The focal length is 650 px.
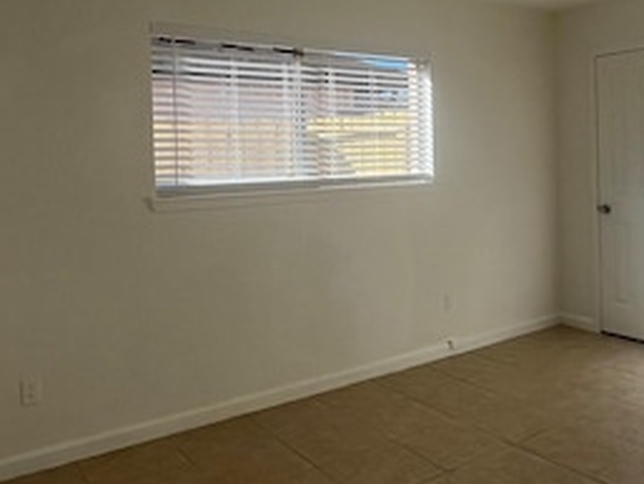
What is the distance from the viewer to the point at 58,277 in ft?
10.6

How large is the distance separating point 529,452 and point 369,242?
5.22 feet

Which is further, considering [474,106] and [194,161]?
[474,106]

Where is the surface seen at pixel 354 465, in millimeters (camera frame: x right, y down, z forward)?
(181, 980, 3065)

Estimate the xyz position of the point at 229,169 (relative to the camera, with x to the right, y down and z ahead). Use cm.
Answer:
(-47, -42, 360)

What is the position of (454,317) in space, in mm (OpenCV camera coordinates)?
(960, 502, 4517)

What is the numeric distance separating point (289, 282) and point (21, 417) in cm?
140

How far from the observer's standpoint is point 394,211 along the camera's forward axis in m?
4.17

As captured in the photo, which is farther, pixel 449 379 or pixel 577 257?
pixel 577 257

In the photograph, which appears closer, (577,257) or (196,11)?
(196,11)

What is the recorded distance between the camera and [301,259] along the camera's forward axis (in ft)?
12.6

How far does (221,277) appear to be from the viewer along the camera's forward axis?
3.62m

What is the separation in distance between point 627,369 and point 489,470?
5.29 feet

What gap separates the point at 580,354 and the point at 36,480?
3.20 meters

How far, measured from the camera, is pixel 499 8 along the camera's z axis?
14.5ft

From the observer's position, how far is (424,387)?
3943 millimetres

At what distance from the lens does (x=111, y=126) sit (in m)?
3.25

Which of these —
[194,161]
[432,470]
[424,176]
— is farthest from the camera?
[424,176]

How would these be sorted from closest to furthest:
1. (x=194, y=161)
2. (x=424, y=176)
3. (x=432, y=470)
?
(x=432, y=470) < (x=194, y=161) < (x=424, y=176)

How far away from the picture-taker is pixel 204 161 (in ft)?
11.6

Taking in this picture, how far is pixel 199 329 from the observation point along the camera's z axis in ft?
11.8

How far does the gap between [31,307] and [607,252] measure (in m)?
3.70

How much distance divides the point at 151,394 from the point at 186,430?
269mm
